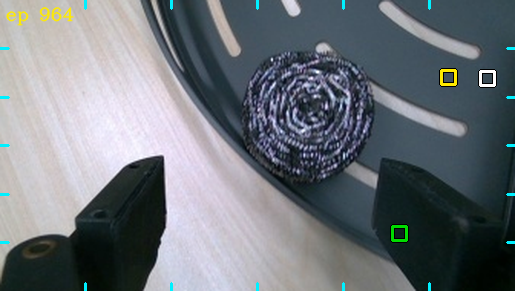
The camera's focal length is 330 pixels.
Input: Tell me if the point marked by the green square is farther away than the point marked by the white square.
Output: No
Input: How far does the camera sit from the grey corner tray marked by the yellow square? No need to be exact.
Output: Around 176 mm.
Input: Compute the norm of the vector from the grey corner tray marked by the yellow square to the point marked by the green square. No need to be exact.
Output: ~120 mm
